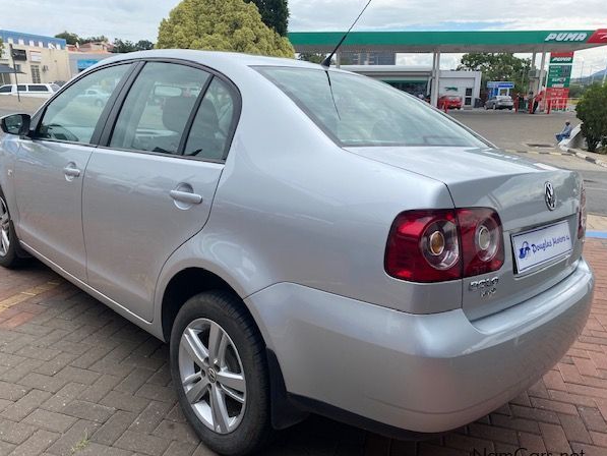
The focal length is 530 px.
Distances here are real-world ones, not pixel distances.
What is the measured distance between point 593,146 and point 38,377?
23016mm

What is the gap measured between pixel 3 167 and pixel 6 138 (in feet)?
0.81

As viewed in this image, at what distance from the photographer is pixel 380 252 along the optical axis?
1.69m

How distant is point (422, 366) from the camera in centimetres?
163

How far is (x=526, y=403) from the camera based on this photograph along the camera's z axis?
2835 millimetres

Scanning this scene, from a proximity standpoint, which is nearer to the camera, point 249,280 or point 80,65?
point 249,280

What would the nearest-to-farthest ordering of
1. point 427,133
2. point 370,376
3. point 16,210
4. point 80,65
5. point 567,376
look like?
point 370,376 < point 427,133 < point 567,376 < point 16,210 < point 80,65

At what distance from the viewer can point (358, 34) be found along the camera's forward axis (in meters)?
34.5

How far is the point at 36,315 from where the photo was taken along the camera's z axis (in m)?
3.60

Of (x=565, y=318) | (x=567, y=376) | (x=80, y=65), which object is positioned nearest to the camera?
(x=565, y=318)

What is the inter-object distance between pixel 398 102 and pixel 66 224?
208cm

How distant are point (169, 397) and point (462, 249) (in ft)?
5.82

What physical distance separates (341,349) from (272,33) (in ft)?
69.5

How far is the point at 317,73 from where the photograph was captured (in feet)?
9.11

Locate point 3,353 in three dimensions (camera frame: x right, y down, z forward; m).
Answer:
(-1.74, 0.73, 3.09)

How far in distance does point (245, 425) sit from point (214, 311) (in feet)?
1.55

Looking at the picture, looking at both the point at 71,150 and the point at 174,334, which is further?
the point at 71,150

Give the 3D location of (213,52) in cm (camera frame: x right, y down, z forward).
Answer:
(-46, -89, 270)

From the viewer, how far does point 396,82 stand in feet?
170

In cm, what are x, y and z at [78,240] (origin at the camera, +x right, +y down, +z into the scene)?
(-131, 7, 311)

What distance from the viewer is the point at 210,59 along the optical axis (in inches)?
101

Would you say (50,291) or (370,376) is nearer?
(370,376)

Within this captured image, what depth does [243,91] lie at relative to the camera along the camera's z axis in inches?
91.1
